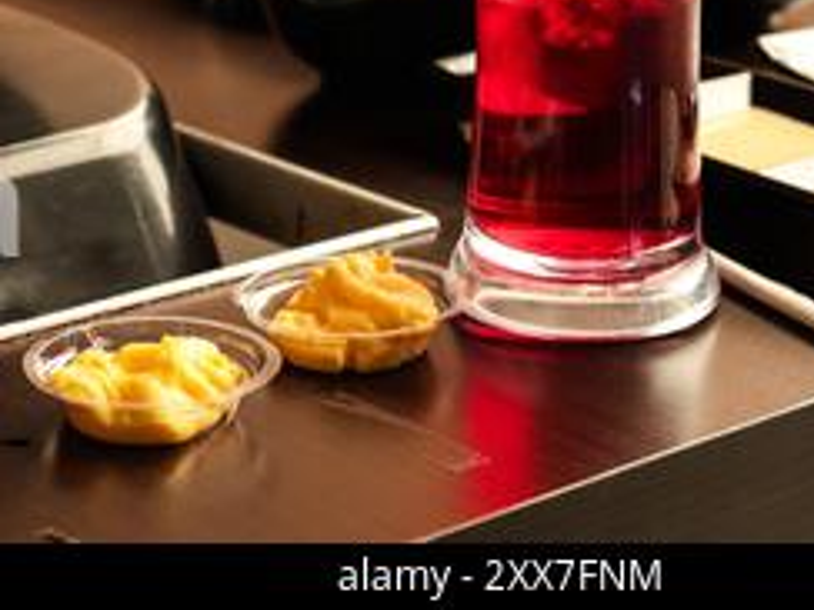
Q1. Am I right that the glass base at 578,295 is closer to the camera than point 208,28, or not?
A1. Yep.

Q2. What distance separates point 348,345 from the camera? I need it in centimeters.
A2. ~110.5 centimeters.

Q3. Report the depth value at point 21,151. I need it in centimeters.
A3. ~120.6 centimeters.

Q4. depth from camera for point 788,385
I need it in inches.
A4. ~43.6 inches.

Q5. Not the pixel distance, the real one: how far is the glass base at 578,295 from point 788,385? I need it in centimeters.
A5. ~5.9 centimeters.

